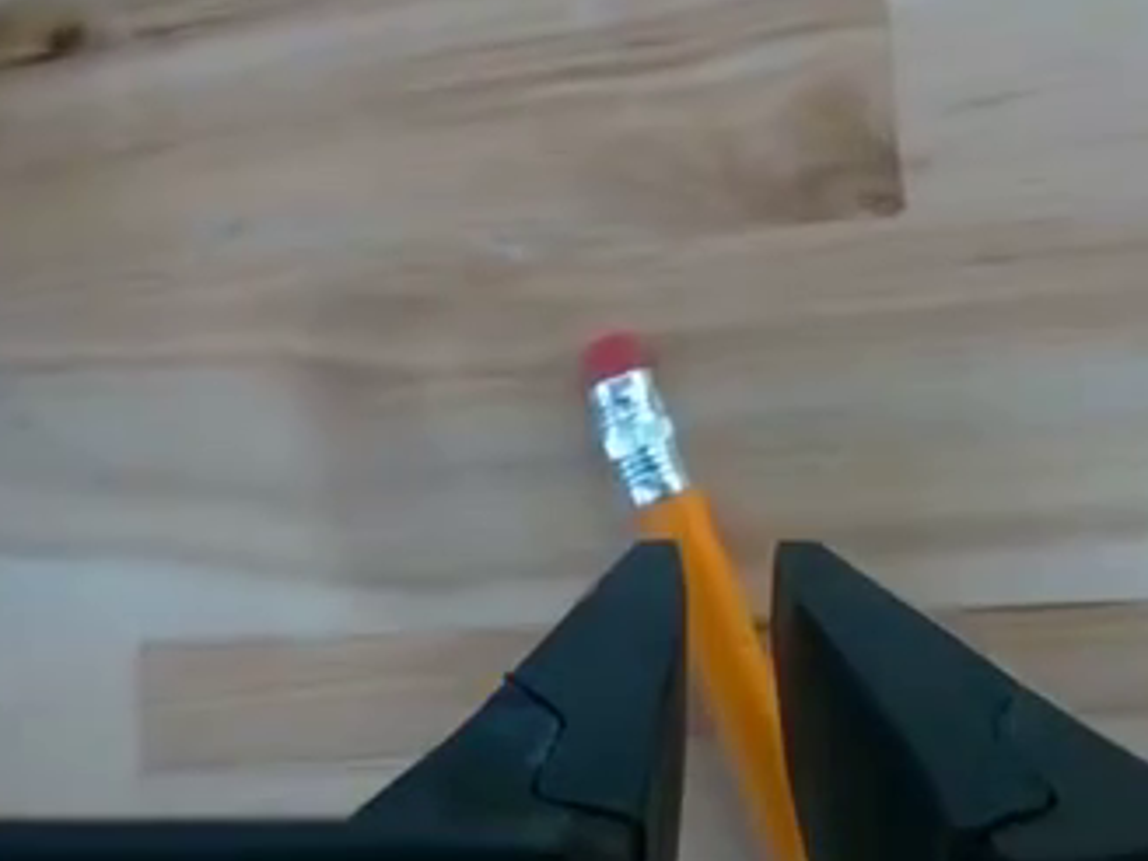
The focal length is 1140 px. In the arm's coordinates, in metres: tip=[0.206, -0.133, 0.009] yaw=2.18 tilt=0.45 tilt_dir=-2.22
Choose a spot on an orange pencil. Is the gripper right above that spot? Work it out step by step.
Orange pencil: pixel (733, 666)
Going straight down, the gripper lands at: (753, 579)
Gap right in the image ≈ -0.002 m
Gap up in the image ≈ -0.010 m
Image right, in the arm's axes = (cos(yaw), sin(yaw)) = (cos(2.18), sin(2.18)) = (-0.572, 0.820)
Image up, in the arm's axes = (-sin(yaw), cos(yaw)) = (-0.820, -0.572)
Move = gap right * image right + gap up * image up = -0.002 * (-0.572, 0.820) + (-0.010) * (-0.820, -0.572) = (0.009, 0.004) m
New position = tip + move = (0.206, -0.133) + (0.009, 0.004) = (0.215, -0.129) m
Distance to move = sqrt(0.009^2 + 0.004^2) = 0.010 m
Lined up (within 0.02 m)? 0.010 < 0.02, so yes
